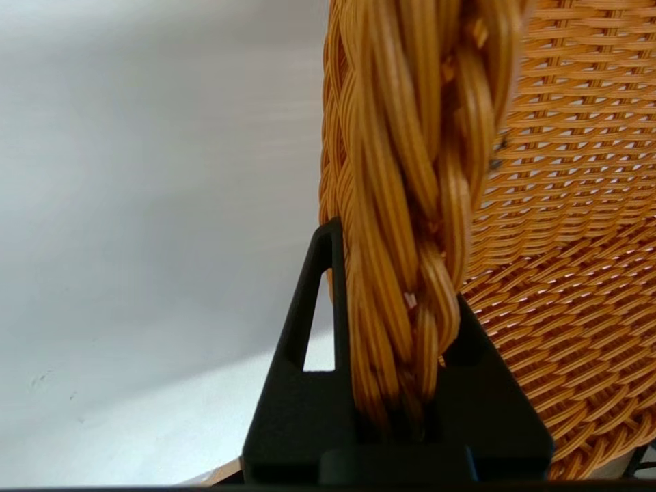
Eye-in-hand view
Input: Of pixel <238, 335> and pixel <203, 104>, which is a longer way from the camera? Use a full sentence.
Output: Measured from the camera, the farther of pixel <238, 335> and pixel <203, 104> is pixel <238, 335>.
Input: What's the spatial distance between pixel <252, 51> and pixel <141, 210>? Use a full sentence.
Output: From pixel <252, 51> to pixel <141, 210> it is 3.4 in.
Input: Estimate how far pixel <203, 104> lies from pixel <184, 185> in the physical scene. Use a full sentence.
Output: In the real scene, pixel <184, 185> and pixel <203, 104> are separated by 1.5 in, point to point.
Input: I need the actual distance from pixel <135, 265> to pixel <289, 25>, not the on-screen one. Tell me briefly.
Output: Straight-line distance, pixel <135, 265> to pixel <289, 25>: 5.2 in.
